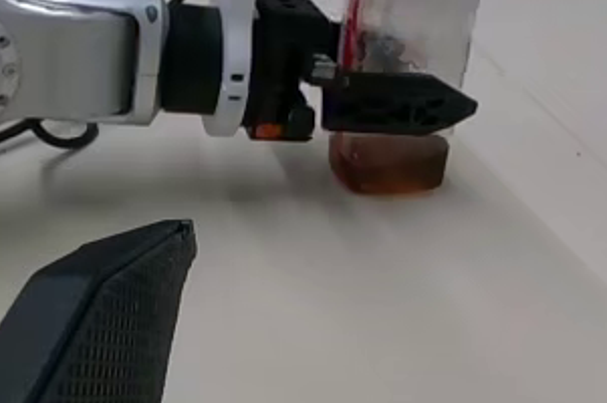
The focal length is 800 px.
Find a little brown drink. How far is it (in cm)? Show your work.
Position in the image: (388, 160)
Opposite edges: (329, 163), (444, 166)
Size in pixels = sqrt((444 - 329)^2 + (166 - 163)^2) = 115 px
True size ≈ 6.1 cm
Depth = focal length * true size / size in pixels = 800 * 6.1 / 115 = 42.4 cm
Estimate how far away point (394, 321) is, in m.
0.331
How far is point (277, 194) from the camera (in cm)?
40.1
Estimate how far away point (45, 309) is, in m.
0.071
